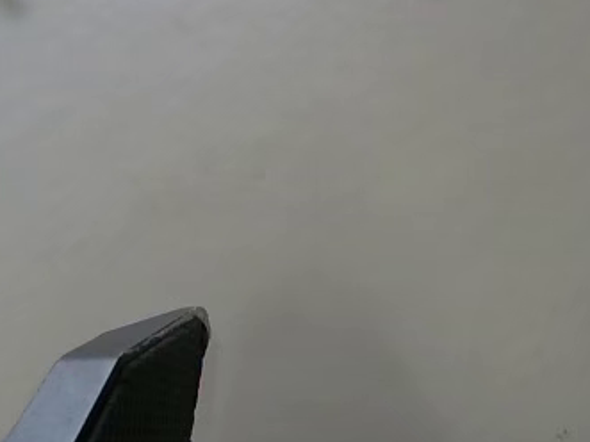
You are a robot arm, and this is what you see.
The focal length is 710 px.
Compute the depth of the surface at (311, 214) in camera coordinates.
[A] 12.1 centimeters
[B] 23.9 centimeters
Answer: [A]
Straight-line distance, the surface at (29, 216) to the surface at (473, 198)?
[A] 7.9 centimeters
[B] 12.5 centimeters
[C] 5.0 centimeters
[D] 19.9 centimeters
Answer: [A]
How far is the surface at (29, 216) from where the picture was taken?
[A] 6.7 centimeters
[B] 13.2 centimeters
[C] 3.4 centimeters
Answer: [B]
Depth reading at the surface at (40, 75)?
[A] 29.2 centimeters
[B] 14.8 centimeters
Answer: [B]
